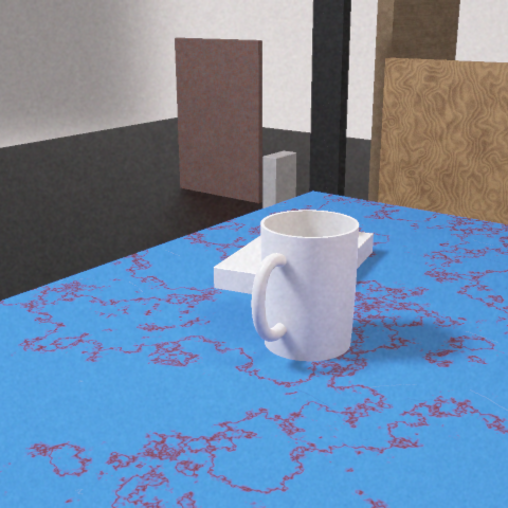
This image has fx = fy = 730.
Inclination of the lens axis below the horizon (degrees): 19
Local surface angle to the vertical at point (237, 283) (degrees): 0
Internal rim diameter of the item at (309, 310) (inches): 2.8
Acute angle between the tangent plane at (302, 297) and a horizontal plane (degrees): 89
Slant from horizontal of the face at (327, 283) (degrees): 89
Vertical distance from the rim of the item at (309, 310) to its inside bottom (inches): 3.7
